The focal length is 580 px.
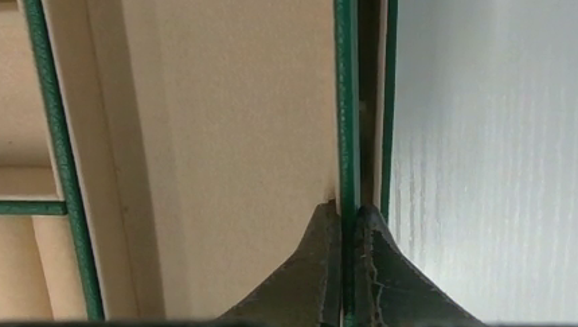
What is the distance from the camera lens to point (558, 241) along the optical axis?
233mm

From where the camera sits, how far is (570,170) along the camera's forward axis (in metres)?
0.22

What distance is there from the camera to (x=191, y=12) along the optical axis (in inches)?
5.22

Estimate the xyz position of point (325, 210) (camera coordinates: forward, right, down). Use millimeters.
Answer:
(135, 9, 11)

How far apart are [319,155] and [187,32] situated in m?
0.04

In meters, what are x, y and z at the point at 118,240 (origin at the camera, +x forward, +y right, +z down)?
(0.153, -0.042, 0.019)

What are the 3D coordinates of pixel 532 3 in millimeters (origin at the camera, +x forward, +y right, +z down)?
(204, 90, -59)

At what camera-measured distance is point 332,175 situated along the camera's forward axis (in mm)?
140

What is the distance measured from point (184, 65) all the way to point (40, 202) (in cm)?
4.9

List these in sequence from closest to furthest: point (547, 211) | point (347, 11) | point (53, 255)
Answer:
point (347, 11) → point (53, 255) → point (547, 211)

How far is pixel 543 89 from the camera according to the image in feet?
0.70

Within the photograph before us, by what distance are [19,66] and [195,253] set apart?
0.07 metres

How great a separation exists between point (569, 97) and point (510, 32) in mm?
35

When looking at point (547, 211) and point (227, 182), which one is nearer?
point (227, 182)

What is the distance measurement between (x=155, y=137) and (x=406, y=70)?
0.11 m

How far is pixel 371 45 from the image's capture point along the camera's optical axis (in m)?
0.13

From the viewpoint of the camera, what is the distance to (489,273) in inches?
9.49

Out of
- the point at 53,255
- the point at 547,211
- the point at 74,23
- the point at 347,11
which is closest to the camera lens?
the point at 347,11

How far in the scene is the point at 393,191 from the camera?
0.23 m

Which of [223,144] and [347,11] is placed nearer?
[347,11]

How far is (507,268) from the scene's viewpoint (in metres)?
0.24

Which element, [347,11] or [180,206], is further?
[180,206]

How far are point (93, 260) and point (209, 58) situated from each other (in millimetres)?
57
